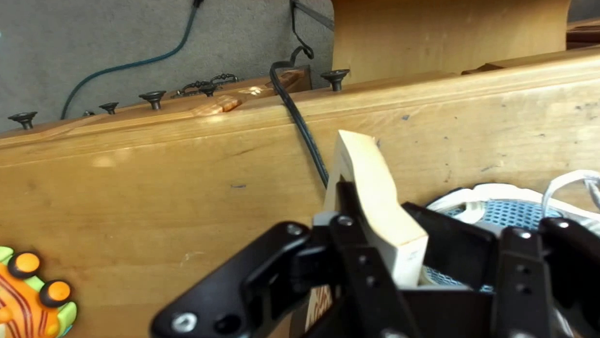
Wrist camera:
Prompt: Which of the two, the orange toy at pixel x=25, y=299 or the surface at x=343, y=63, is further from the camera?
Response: The surface at x=343, y=63

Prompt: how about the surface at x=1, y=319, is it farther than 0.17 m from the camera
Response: Yes

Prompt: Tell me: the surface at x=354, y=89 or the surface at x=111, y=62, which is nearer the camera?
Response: The surface at x=354, y=89

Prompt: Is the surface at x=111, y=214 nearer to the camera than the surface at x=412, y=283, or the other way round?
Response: The surface at x=412, y=283

